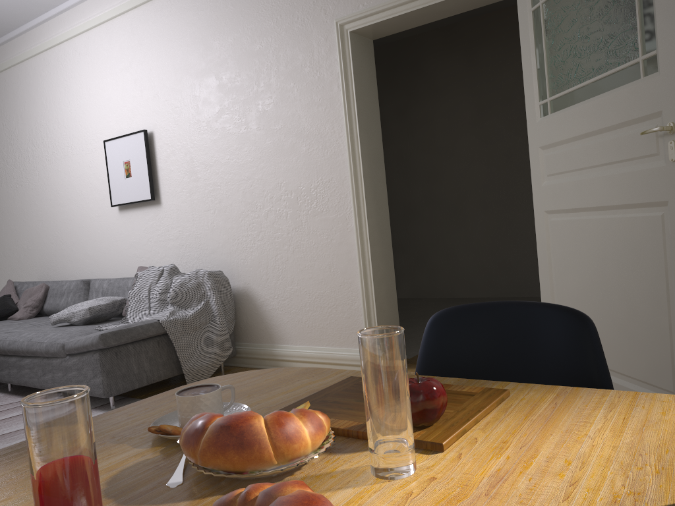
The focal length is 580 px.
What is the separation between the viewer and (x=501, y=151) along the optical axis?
660cm

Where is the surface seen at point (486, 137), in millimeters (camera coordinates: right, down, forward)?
(1433, -1332, 6685)

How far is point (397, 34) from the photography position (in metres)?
6.98

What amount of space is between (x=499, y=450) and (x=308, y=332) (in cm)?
348

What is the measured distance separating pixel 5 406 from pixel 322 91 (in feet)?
9.69

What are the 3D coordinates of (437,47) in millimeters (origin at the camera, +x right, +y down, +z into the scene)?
(905, -2447, 6915)

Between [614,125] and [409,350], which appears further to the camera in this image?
[409,350]

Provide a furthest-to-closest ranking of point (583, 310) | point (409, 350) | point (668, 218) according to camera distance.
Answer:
point (409, 350)
point (583, 310)
point (668, 218)

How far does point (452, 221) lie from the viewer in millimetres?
7021

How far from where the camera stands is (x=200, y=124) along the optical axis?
4442mm

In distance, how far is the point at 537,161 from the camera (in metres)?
2.93

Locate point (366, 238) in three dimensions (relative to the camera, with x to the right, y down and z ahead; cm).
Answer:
(4, -9, 368)

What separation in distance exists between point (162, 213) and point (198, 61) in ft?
4.12

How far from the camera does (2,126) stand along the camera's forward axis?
613cm

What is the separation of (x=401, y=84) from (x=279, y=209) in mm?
3784

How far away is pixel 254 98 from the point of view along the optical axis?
410 centimetres

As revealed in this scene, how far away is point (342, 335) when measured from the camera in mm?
3869

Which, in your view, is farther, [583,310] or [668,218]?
[583,310]

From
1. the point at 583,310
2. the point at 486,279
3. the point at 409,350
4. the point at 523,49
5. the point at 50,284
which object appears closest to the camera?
the point at 583,310

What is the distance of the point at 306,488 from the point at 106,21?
17.8ft

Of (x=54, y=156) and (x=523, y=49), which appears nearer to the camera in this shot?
(x=523, y=49)

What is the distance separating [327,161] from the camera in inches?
150

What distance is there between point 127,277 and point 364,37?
2.65 metres
